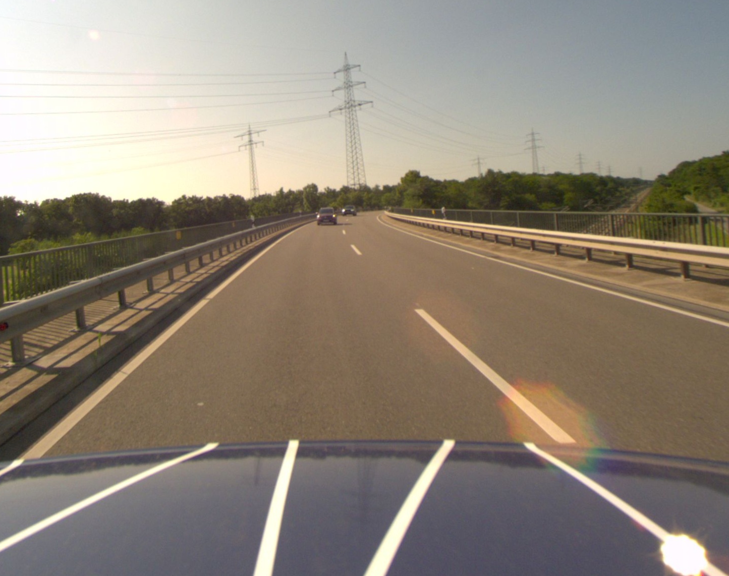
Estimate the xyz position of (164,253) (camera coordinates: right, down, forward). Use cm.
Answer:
(-539, -85, 1163)

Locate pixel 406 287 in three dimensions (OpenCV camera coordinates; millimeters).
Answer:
(757, -38, 9533)

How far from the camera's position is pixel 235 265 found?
12942 mm

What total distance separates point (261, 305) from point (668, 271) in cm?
801

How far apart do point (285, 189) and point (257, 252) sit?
49.7m

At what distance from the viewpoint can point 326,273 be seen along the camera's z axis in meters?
11.7

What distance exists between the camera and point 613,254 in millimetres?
9810

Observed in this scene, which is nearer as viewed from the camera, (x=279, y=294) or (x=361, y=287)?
(x=279, y=294)

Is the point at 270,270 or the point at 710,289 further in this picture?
the point at 270,270

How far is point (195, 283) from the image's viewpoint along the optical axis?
9.97 m

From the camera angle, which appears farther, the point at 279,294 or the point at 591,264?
the point at 591,264

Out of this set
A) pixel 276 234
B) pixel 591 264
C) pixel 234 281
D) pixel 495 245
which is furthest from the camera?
pixel 276 234

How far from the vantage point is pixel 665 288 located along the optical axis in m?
8.67

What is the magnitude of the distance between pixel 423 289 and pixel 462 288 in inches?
33.8

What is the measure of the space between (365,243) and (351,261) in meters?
5.88

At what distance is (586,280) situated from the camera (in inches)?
392

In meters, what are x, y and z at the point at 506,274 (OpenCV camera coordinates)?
(3.08, -0.36, 11.08)

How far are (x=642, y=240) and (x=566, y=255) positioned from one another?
2268mm

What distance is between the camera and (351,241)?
68.2 feet

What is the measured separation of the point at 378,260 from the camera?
14.0 m

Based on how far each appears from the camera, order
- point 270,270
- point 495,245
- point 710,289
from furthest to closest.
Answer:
point 495,245 → point 270,270 → point 710,289

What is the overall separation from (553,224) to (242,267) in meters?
9.24

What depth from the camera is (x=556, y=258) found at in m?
12.6
